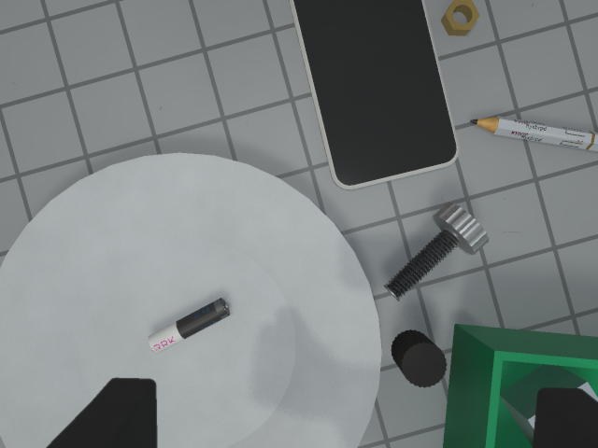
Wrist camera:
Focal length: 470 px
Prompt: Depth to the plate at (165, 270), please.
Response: 255 millimetres.

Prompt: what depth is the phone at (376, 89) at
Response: 250 millimetres.

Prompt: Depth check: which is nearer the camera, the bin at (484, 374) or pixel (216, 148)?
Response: The bin at (484, 374).

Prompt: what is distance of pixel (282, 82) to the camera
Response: 258 millimetres.

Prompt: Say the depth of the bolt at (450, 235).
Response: 240 millimetres.

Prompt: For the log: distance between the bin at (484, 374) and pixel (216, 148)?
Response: 176 millimetres.

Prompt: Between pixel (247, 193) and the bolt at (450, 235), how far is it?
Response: 107 millimetres.

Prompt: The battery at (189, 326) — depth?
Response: 245 millimetres.

